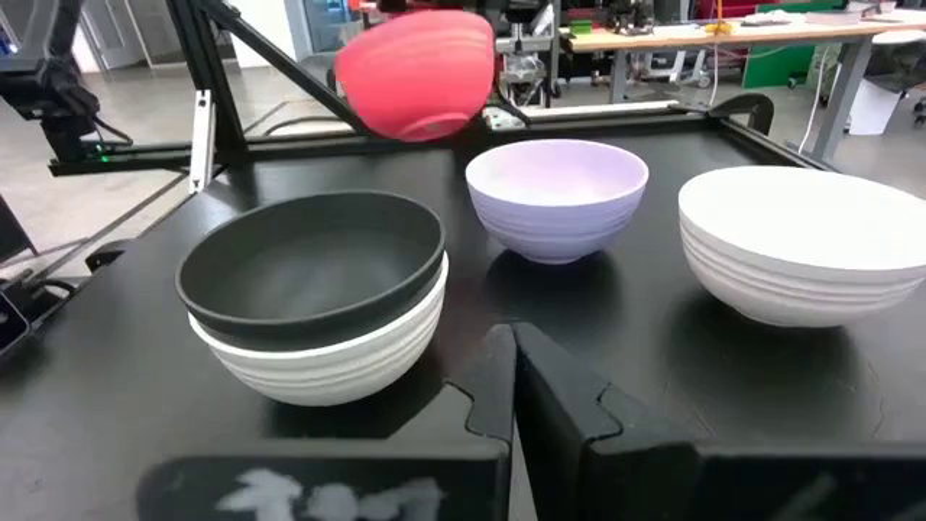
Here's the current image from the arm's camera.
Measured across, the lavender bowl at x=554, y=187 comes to 12.2cm.
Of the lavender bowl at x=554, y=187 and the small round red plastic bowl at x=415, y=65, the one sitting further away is the lavender bowl.
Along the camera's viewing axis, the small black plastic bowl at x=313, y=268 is 32.7cm out.
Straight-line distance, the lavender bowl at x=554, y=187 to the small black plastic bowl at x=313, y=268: 24.1cm.
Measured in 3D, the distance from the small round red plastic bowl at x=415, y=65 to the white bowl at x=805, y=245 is 32.5cm.
